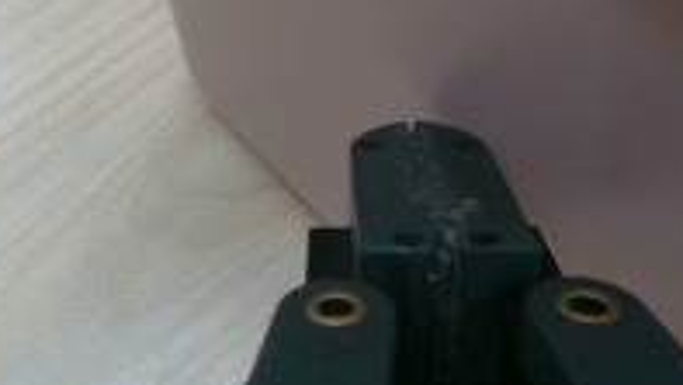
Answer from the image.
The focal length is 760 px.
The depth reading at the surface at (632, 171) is 7.8 cm.
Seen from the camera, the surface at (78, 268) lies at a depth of 17.5 cm.
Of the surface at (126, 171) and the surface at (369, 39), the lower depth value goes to the surface at (369, 39).
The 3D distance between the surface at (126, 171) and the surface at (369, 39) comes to 10.7 cm.
